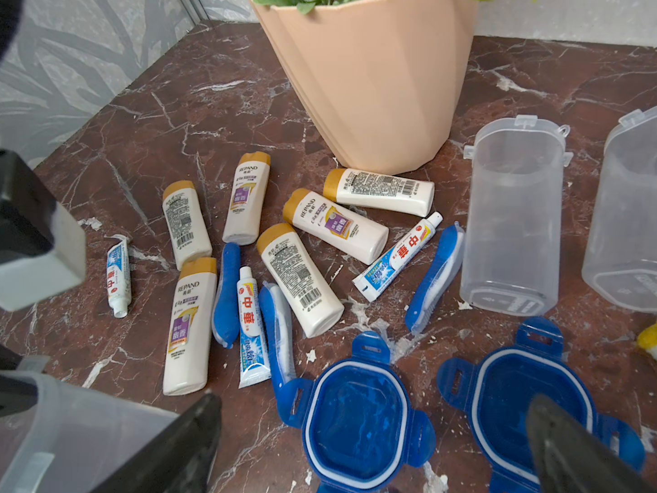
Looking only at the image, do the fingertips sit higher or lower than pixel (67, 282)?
Lower.
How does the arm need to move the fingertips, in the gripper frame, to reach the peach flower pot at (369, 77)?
Left by 3 mm, up by 83 mm and forward by 201 mm.
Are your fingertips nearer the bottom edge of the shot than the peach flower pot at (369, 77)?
Yes.
